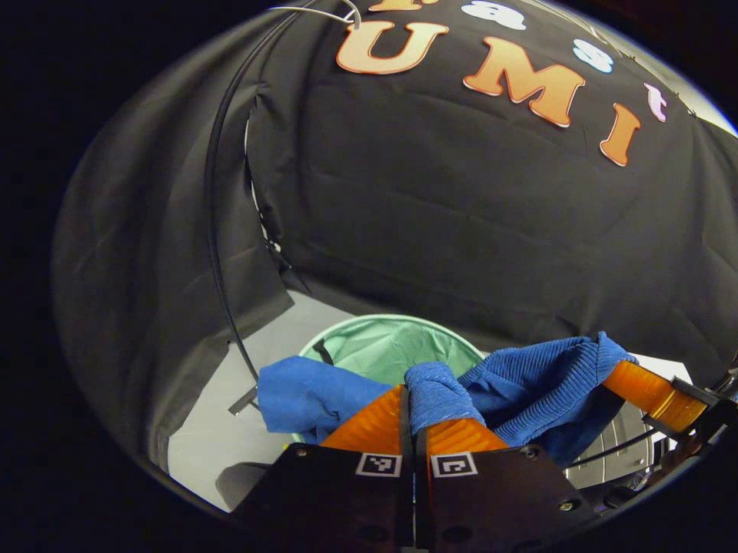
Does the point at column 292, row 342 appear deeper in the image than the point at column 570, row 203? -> yes
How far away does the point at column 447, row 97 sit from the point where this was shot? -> It's roughly 47.7 cm from the lens.
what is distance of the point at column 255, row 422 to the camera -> 57.9 cm or so.
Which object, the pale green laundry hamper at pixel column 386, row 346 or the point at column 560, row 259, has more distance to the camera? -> The more distant is the point at column 560, row 259.
